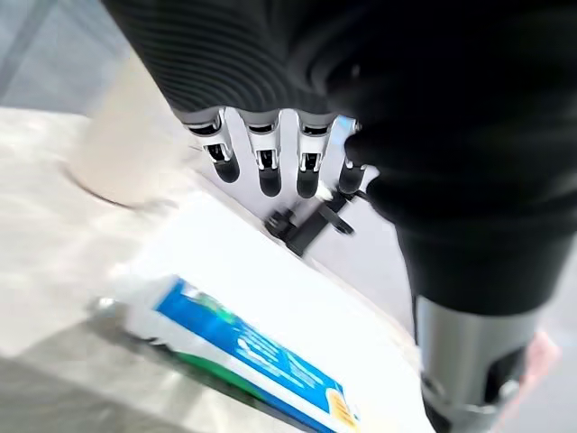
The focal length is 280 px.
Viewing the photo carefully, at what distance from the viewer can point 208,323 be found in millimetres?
176

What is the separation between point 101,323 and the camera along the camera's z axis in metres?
0.144

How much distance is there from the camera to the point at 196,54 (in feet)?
0.222

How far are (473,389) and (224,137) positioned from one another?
0.435 feet

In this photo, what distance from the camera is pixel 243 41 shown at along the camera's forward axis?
0.063m

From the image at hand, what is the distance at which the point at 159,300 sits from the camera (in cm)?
16.9

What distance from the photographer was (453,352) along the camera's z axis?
7.2 cm

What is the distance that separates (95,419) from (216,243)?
0.200 meters

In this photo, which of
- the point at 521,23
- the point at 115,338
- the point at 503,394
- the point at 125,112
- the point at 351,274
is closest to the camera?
the point at 521,23

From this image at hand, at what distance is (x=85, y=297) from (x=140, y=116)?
0.147m

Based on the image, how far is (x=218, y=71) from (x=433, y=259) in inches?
2.81

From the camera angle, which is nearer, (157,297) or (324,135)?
(324,135)

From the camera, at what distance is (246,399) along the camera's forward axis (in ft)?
0.547

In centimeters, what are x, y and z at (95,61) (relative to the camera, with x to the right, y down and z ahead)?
(-31.9, -27.5, 44.4)

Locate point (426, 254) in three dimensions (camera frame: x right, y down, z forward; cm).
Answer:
(3.0, 0.5, 6.4)

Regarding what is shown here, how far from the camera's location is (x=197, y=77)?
7.7 cm

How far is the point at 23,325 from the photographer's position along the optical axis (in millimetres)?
118

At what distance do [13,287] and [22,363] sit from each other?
38 millimetres

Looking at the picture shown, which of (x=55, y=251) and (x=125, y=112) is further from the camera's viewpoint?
(x=125, y=112)

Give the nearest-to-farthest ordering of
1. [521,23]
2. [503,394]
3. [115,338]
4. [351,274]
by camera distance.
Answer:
1. [521,23]
2. [503,394]
3. [115,338]
4. [351,274]

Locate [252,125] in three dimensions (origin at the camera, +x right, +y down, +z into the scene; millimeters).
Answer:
(-18, -46, 119)

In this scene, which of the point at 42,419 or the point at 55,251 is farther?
the point at 55,251

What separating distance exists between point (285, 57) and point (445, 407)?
0.103m
